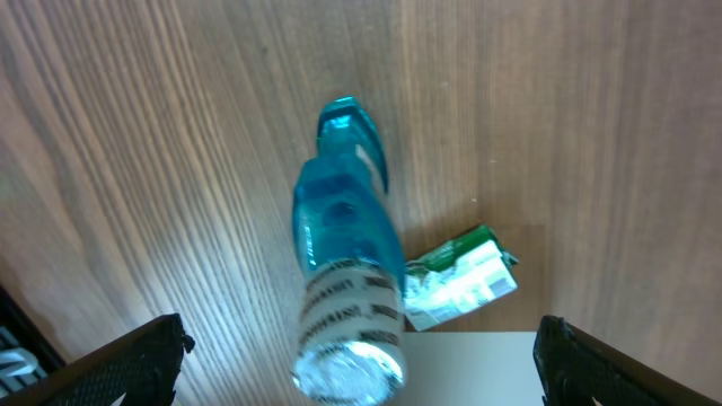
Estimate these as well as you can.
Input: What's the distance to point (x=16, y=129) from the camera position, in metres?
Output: 0.245 m.
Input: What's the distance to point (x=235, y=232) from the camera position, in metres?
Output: 0.284 m.
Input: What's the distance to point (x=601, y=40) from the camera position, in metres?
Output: 0.219 m.
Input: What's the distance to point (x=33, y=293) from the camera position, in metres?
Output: 0.315 m.
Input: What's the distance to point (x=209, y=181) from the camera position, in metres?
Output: 0.263 m.
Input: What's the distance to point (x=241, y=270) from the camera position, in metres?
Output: 0.301 m.
